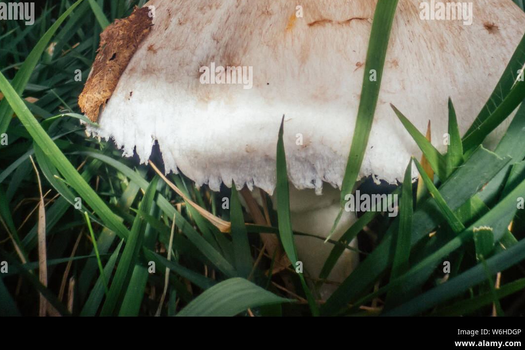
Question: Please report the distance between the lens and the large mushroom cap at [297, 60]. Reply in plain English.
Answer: Relative to the camera, the large mushroom cap at [297, 60] sits at a depth of 13.3 cm.

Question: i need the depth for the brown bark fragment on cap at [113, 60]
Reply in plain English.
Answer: Seen from the camera, the brown bark fragment on cap at [113, 60] lies at a depth of 15.5 cm.

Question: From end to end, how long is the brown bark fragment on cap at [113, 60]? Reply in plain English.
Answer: The span of the brown bark fragment on cap at [113, 60] along its longest direction is 3.7 cm.

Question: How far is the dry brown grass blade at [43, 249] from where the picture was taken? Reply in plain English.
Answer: Seen from the camera, the dry brown grass blade at [43, 249] lies at a depth of 14.5 cm.

